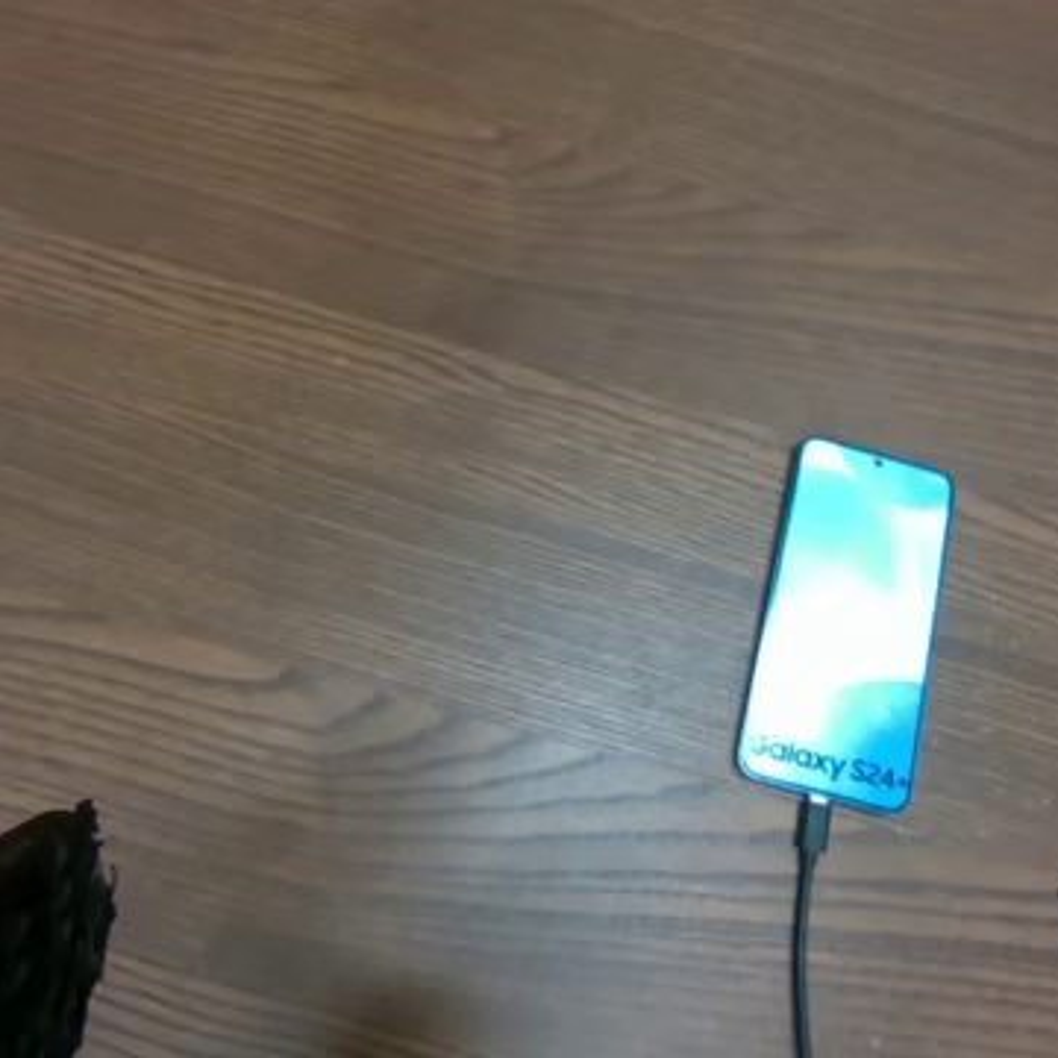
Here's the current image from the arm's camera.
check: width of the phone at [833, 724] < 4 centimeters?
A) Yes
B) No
B
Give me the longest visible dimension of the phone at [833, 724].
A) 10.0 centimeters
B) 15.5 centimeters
B
